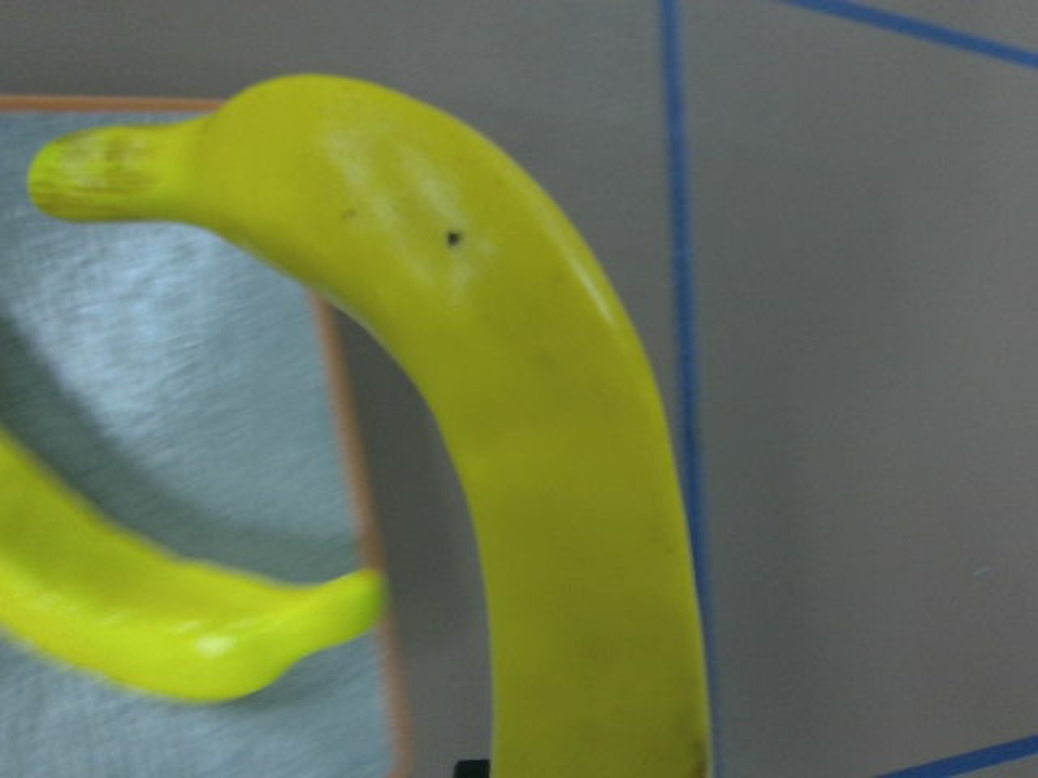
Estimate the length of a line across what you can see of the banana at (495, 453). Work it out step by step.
True size ≈ 12.2 cm
Edge pixels: (220, 109), (708, 719)
Size in the image = √((708 − 220)² + (719 − 109)²) = 781 px
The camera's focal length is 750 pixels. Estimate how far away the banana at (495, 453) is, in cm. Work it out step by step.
Depth = focal length × true size / size in the image = 750 × 12.2 / 781 = 11.7 cm
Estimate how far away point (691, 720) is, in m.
0.106
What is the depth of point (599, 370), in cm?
10.6
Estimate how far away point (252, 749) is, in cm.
24.4
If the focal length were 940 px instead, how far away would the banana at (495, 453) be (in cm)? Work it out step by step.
Depth = focal length × true size / size in the image = 940 × 12.2 / 781 = 14.7 cm
